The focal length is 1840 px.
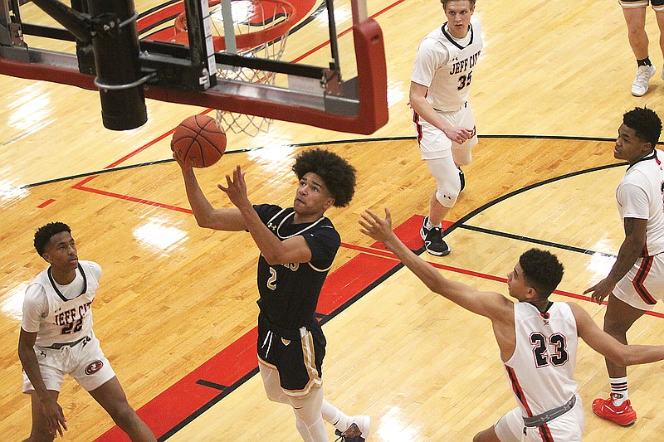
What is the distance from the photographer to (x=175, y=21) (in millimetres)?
9883

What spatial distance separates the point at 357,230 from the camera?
15221 millimetres

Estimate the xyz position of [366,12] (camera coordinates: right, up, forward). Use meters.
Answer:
(0.14, 0.87, 7.65)

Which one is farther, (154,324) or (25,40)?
(154,324)

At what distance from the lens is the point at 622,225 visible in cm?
1455

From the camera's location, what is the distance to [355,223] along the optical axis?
50.7ft

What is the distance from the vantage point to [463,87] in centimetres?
1396

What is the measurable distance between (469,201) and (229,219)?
639cm

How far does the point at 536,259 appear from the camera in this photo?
8567 millimetres

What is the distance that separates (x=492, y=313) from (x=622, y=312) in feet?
7.22

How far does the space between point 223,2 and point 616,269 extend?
264 centimetres

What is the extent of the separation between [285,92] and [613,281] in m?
2.75

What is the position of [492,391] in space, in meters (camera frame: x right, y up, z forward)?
(1.01, -1.08, 11.59)

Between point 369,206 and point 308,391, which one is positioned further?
point 369,206

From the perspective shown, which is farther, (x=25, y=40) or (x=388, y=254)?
(x=388, y=254)

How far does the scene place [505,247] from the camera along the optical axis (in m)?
14.4

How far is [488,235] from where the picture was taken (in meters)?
14.8

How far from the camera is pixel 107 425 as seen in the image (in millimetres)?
11775

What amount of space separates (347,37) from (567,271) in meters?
6.37

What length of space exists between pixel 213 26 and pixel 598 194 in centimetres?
699

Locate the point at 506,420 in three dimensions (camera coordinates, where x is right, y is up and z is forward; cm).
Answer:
(89, -101, 936)
